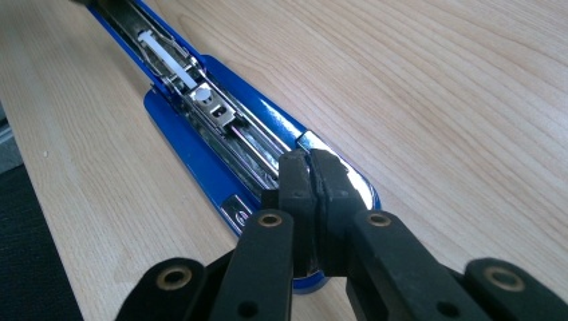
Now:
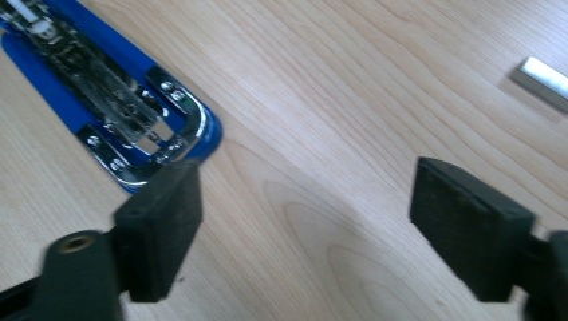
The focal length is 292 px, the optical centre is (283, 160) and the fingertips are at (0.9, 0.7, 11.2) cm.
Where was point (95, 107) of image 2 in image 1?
[244, 175]
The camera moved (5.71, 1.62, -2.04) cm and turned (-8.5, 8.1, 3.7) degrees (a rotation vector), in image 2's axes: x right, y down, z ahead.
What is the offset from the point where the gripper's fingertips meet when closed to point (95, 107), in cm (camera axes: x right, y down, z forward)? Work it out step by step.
Match in image 1: (244, 175)
Lens distortion: small
Corrected for the turn = (244, 175) rotated by (8.5, -8.1, -3.7) degrees = (200, 135)
Shift in x = 200 - 95 = 105 px
Pixels from centre = 200 - 283 = -83 px
Depth = (focal length · move right - pixels from centre · move ahead) / shift = (292 · 5.71 - (-83) · (-2.04)) / 105 = (1667.32 - 169.32) / 105 = 1498 / 105 = 14.3 cm
Right of the camera = (x - centre x) · depth / focal length = (95 - 283) · 14.3 / 292 = -9.2 cm
Down from the camera = (y - centre y) · depth / focal length = (107 - 160) · 14.3 / 292 = -2.6 cm
Offset = (right, down, depth) - fingertips = (-9.2, -2.6, 14.3) - (0.9, 0.7, 11.2) = (-10.1, -3.3, 3.1) cm
Between the fingers? no
